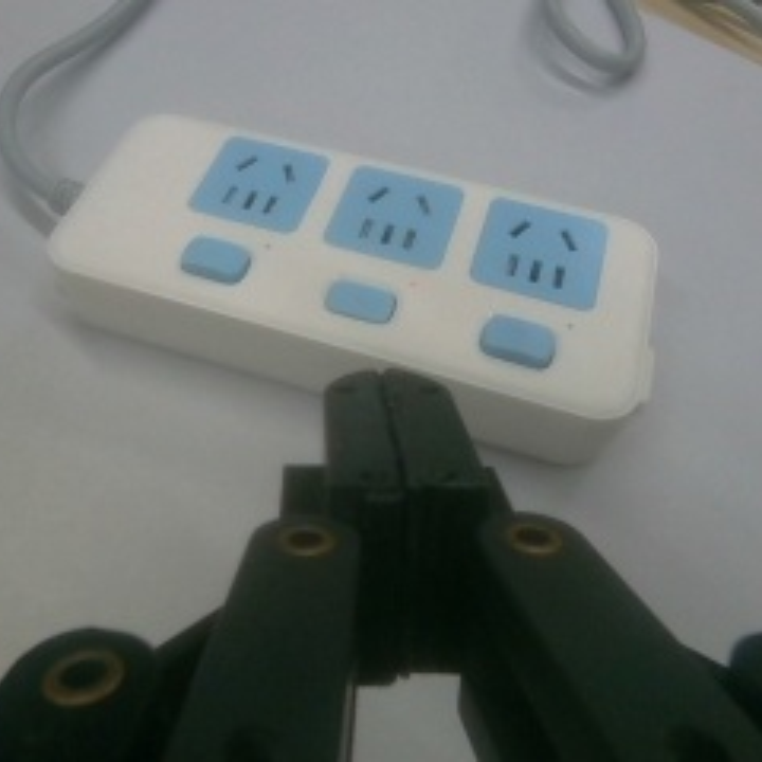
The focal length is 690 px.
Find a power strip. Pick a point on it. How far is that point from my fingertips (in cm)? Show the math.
Where the fingertips would meet: pixel (374, 421), depth ≈ 11.2 cm
Power strip: pixel (303, 261), depth ≈ 19.1 cm
Forward = object depth − fingertip depth = 19.1 − 11.2 = 7.9 cm
Right of the fingertips ≈ -1.3 cm
Down from the fingertips ≈ -3.9 cm
Distance = √(forward² + right² + down²) = √(7.9² + (-1.3)² + (-3.9)²) = 8.9 cm
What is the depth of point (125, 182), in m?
0.208
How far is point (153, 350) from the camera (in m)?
0.211
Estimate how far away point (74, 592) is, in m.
0.174
